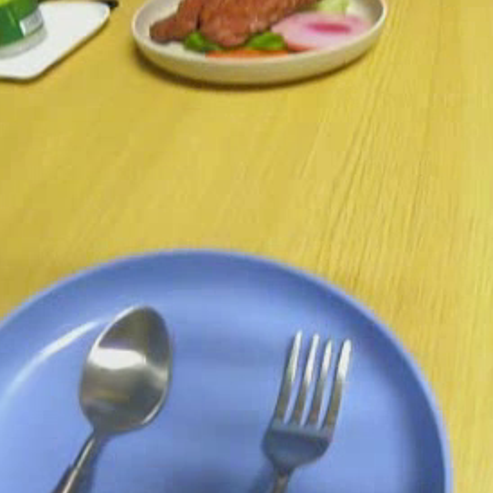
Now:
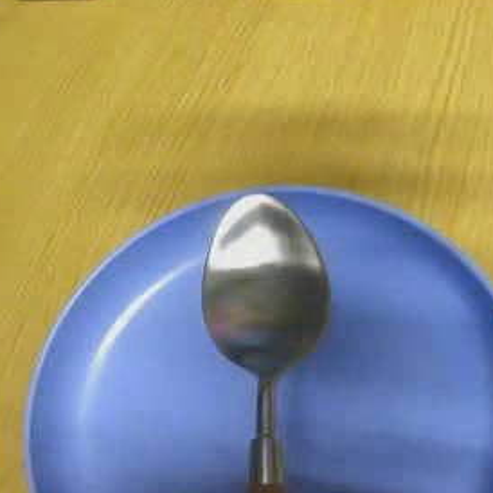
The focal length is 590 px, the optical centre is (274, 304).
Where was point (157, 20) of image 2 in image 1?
[84, 109]
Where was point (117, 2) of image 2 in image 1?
[49, 90]
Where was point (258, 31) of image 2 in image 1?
[177, 125]
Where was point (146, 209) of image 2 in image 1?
[56, 274]
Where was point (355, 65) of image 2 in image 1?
[264, 157]
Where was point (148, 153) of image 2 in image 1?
[63, 225]
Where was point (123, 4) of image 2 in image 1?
[53, 92]
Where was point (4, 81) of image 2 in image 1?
out of view
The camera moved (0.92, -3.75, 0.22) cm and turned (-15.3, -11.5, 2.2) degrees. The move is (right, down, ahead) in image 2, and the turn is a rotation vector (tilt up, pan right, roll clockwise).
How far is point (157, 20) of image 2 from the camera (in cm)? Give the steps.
In image 1: (84, 109)
Lens distortion: too large to triangulate
Depth ≈ 34.7 cm
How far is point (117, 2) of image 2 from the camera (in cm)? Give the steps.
In image 1: (49, 90)
Lens distortion: too large to triangulate
Depth ≈ 36.9 cm
